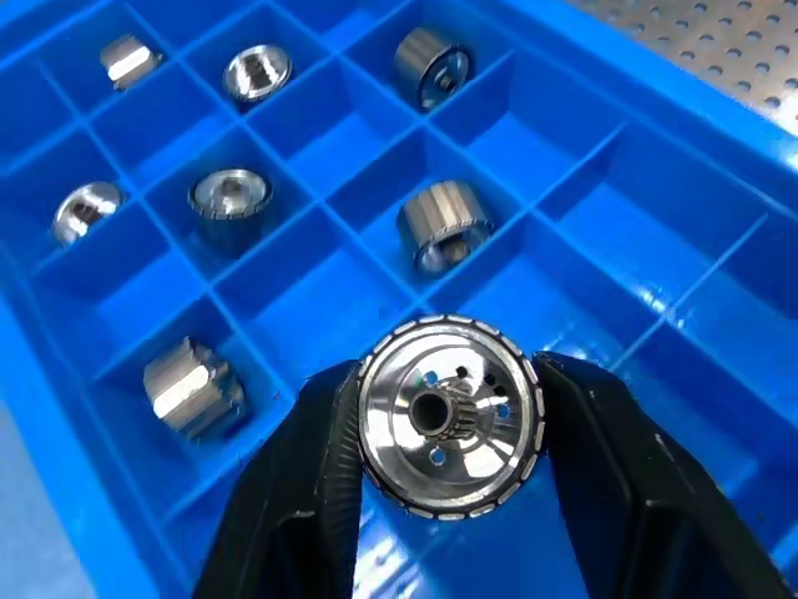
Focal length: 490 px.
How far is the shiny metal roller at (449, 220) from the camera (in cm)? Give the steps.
Physical size ≈ 3.1 cm
Edges: (408, 248), (479, 201)
Apparent size = √((479 - 408)² + (248 - 201)²) = 85 px
Depth = focal length × physical size / apparent size = 490 × 3.1 / 85 = 17.9 cm
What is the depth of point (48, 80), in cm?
23.6
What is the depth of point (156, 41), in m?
0.236
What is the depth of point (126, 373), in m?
0.174
